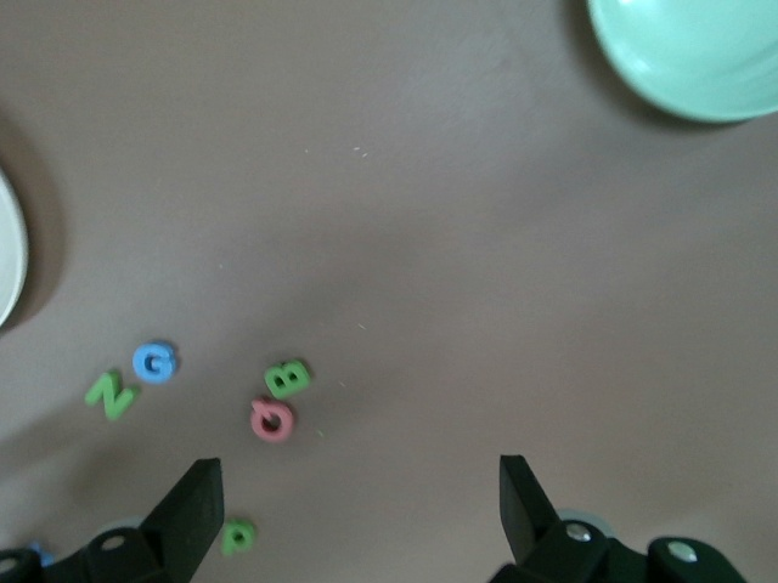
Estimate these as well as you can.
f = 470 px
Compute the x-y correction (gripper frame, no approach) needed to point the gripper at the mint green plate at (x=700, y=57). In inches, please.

8.5 in to the right, 7.8 in up

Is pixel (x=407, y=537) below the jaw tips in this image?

yes

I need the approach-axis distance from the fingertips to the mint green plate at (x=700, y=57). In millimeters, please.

166 mm

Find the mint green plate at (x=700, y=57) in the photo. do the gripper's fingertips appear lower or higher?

lower

